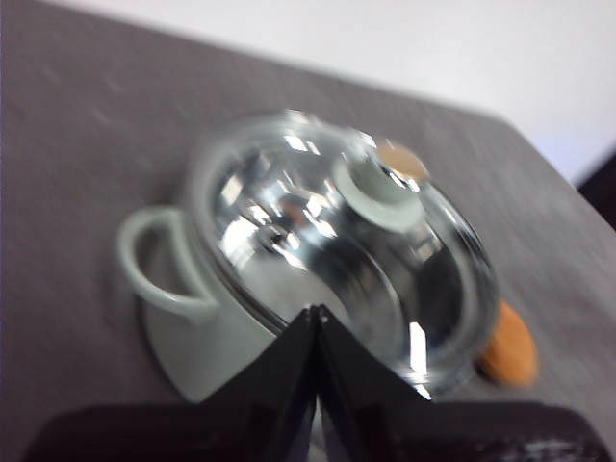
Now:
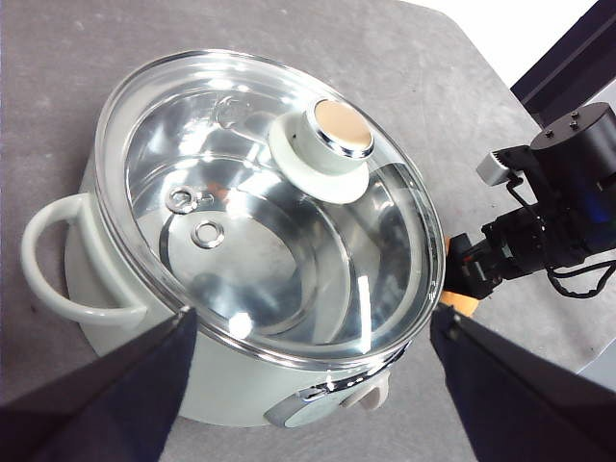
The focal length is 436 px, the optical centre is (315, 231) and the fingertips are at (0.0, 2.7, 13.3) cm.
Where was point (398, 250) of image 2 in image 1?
[446, 283]
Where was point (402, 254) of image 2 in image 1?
[450, 285]
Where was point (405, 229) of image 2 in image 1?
[452, 259]
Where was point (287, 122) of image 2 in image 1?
[351, 165]
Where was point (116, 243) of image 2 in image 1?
[199, 245]
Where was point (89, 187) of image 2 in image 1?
[179, 205]
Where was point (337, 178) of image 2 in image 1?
[392, 207]
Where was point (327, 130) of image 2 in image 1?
[388, 164]
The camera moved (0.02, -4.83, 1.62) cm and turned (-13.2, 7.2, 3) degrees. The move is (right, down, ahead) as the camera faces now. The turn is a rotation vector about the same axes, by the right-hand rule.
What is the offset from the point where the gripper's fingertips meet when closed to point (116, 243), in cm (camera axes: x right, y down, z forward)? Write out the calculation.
In image 1: (199, 245)
Lens distortion: small
Without the rotation = (199, 245) rotated by (13.2, -7.2, -3) degrees = (133, 150)
Parallax in y = 150 - 243 = -93 px
Pixels from centre = 150 - 231 = -81 px
Depth = (focal length · move down - pixels from centre · move ahead) / parallax = (436 · (-4.83) - (-81) · 1.62) / (-93) = (-2105.88 - (-131.22)) / (-93) = -1974.66 / (-93) = 21.2 cm
Right of the camera = (x - centre x) · depth / focal length = (116 - 315) · 21.2 / 436 = -9.7 cm
Down from the camera = (y - centre y) · depth / focal length = (243 - 231) · 21.2 / 436 = 0.6 cm
Offset = (right, down, depth) - fingertips = (-9.7, 0.6, 21.2) - (0.0, 2.7, 13.3) = (-9.7, -2.1, 7.9) cm
If I closed now, would that point be between the fingertips? no
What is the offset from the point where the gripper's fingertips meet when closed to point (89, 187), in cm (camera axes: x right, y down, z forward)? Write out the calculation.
In image 1: (179, 205)
Lens distortion: small
Without the rotation = (179, 205) rotated by (13.2, -7.2, -3) degrees = (105, 106)
Parallax in y = 106 - 187 = -81 px
Pixels from centre = 106 - 231 = -125 px
Depth = (focal length · move down - pixels from centre · move ahead) / parallax = (436 · (-4.83) - (-125) · 1.62) / (-81) = (-2105.88 - (-202.5)) / (-81) = -1903.38 / (-81) = 23.5 cm
Right of the camera = (x - centre x) · depth / focal length = (89 - 315) · 23.5 / 436 = -12.2 cm
Down from the camera = (y - centre y) · depth / focal length = (187 - 231) · 23.5 / 436 = -2.4 cm
Offset = (right, down, depth) - fingertips = (-12.2, -2.4, 23.5) - (0.0, 2.7, 13.3) = (-12.2, -5.1, 10.2) cm
If I closed now, would that point be between the fingertips? no
